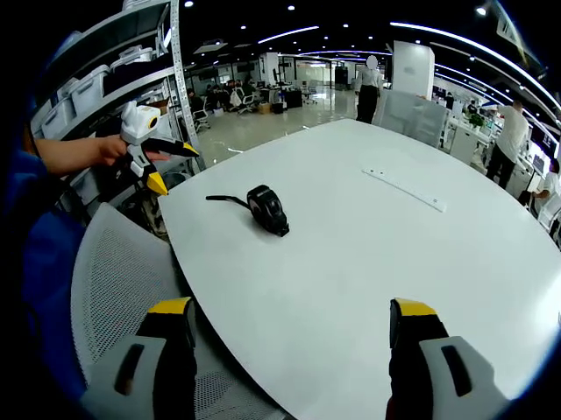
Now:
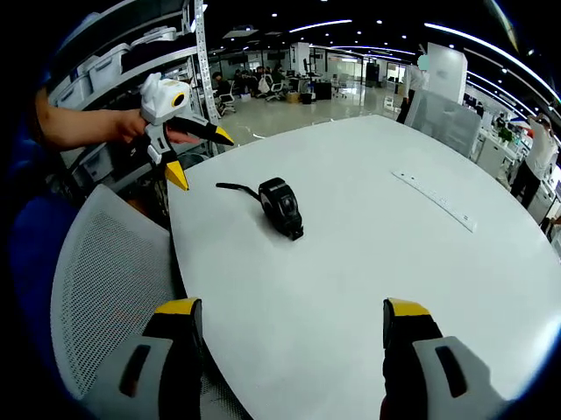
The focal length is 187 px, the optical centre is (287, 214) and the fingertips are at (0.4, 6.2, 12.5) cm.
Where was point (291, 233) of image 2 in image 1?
[279, 231]
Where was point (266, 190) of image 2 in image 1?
[254, 196]
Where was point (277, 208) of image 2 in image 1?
[265, 210]
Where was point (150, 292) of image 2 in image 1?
[161, 297]
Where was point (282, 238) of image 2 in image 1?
[272, 237]
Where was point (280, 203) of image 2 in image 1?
[267, 205]
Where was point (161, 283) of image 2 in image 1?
[169, 289]
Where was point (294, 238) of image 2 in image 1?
[282, 235]
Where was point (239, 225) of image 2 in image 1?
[231, 231]
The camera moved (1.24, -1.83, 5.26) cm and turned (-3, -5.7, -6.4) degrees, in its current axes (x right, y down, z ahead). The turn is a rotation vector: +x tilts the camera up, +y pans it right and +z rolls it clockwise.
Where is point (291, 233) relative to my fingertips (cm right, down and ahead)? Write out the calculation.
Same point in image 1: (279, 231)
Lens distortion: small
With the camera's turn undone = (279, 231) rotated by (3, 5.7, 6.4) degrees = (296, 221)
Disparity in y = 221 - 233 = -12 px
Pixels from centre = 221 - 214 = 7 px
Depth = (focal length * move down - pixels from centre * move ahead) / disparity = (187 * (-1.83) - 7 * 5.26) / (-12) = (-342.21 - 36.82) / (-12) = -379.03 / (-12) = 31.6 cm
Right of the camera = (x - centre x) * depth / focal length = (291 - 287) * 31.6 / 187 = 0.7 cm
Down from the camera = (y - centre y) * depth / focal length = (233 - 214) * 31.6 / 187 = 3.2 cm
From the fingertips = (right, down, depth) - fingertips = (0.7, 3.2, 31.6) - (0.4, 6.2, 12.5) = (0.3, -3.0, 19.1) cm
If I closed now, would that point be between the fingertips? no
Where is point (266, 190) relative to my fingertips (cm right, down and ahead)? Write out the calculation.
Same point in image 1: (254, 196)
Lens distortion: small
With the camera's turn undone = (254, 196) rotated by (3, 5.7, 6.4) degrees = (275, 184)
Disparity in x = 275 - 266 = 9 px, too small to triangulate
Estimated depth ≈ 31.0 cm
Right of the camera = (x - centre x) * depth / focal length = (266 - 287) * 31.0 / 187 = -3.5 cm
Down from the camera = (y - centre y) * depth / focal length = (190 - 214) * 31.0 / 187 = -4.0 cm
From the fingertips = (right, down, depth) - fingertips = (-3.5, -4.0, 31.0) - (0.4, 6.2, 12.5) = (-3.9, -10.2, 18.5) cm
If I closed now, would that point be between the fingertips? no
